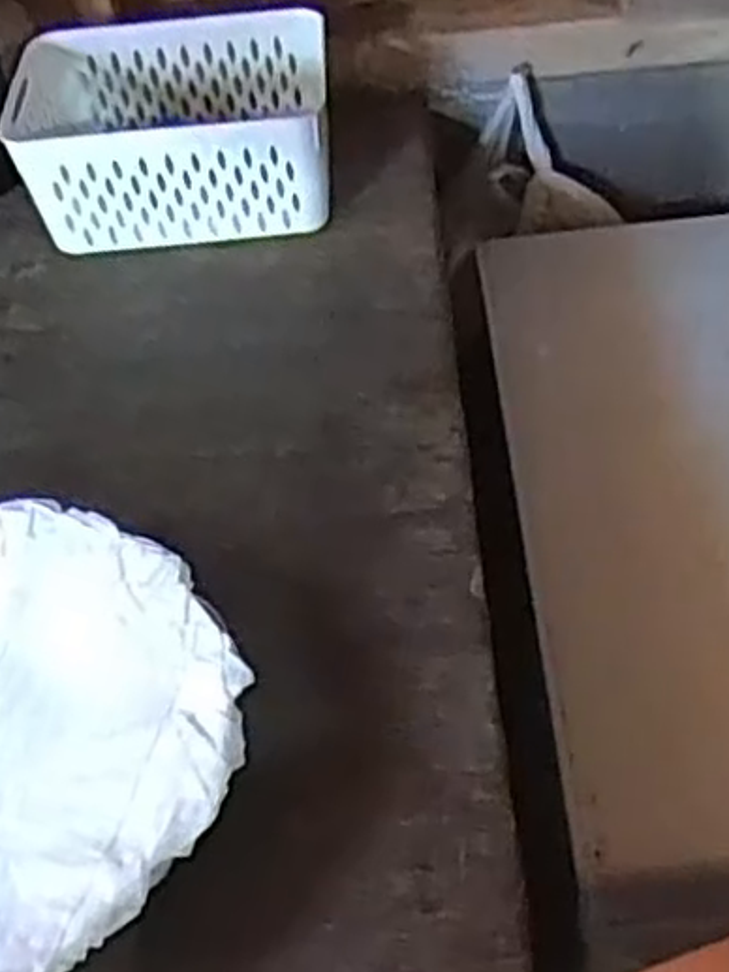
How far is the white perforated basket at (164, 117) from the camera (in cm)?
81.1
